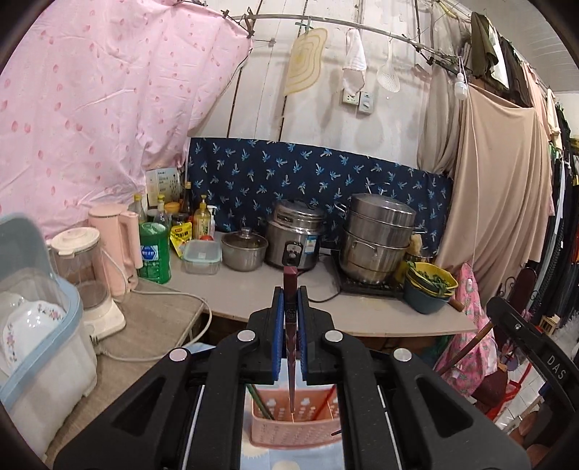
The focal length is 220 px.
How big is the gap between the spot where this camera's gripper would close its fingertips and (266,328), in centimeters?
4.9

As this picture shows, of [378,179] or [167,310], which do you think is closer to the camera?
[167,310]

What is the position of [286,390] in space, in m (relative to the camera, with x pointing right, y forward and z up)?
(-0.007, 0.288, -0.246)

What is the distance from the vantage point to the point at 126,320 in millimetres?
418

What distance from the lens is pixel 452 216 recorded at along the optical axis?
943 mm

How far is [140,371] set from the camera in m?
0.305

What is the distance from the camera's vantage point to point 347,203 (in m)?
1.083

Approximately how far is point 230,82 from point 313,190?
775 millimetres

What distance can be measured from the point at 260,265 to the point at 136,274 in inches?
19.12

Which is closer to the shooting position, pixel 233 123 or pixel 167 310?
pixel 167 310

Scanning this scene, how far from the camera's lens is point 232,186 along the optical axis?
1.104 m

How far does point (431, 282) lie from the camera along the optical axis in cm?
68.3

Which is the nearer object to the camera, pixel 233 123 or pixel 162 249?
pixel 162 249

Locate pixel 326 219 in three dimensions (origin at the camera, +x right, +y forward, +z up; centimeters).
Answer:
(18.6, 112.7, 7.8)

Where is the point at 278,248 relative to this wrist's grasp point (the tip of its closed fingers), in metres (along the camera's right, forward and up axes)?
(-0.049, 0.750, -0.020)

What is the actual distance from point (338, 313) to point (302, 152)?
0.738 meters

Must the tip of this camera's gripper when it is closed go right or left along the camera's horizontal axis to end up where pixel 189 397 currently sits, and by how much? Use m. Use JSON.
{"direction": "left", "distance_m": 0.030}

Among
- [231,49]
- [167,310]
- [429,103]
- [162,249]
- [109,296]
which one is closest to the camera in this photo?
[109,296]

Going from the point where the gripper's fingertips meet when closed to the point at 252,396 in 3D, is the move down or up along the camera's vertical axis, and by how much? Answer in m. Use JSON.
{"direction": "down", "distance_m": 0.206}

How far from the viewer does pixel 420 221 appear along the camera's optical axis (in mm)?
1035

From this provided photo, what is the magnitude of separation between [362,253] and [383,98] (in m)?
0.905

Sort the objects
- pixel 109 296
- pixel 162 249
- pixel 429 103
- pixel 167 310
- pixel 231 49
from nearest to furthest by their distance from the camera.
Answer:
pixel 109 296, pixel 167 310, pixel 162 249, pixel 231 49, pixel 429 103

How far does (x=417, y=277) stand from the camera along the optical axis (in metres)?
0.734

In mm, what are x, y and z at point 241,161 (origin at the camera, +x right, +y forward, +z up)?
(-245, 1047, 363)

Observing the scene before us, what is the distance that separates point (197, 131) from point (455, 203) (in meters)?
1.435

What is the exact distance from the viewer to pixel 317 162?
3.362 ft

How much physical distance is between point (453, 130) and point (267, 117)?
3.382ft
